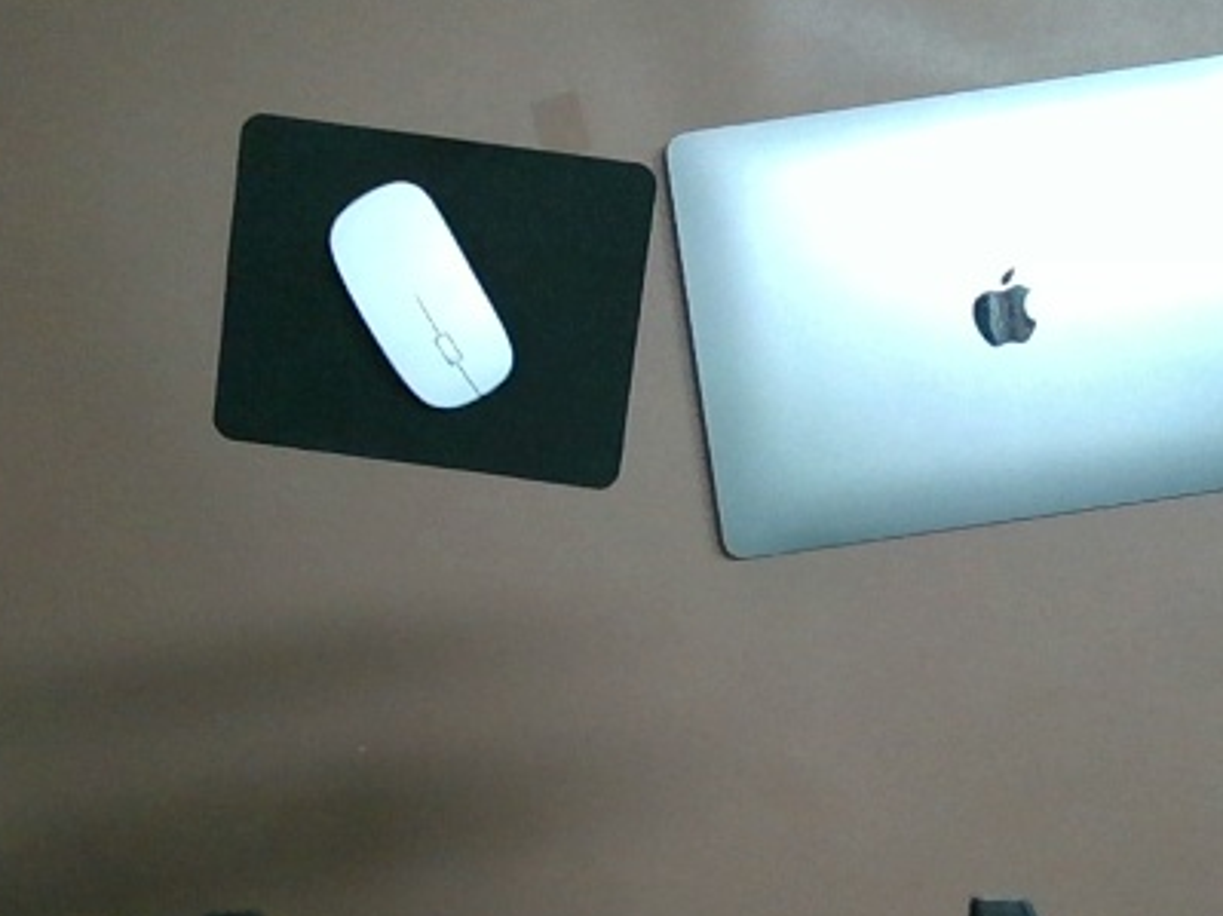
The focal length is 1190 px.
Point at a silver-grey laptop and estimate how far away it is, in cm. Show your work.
Pixel: (1013, 301)
Opposite edges: (972, 94), (1033, 516)
Span in pixels = √((1033 - 972)² + (516 - 94)²) = 426 px
Physical span ≈ 20.9 cm
Depth = focal length × physical span / span in pixels = 1190 × 20.9 / 426 = 58.4 cm
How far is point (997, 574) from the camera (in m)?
0.605
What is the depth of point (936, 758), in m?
0.615
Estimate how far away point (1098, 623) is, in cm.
60.7
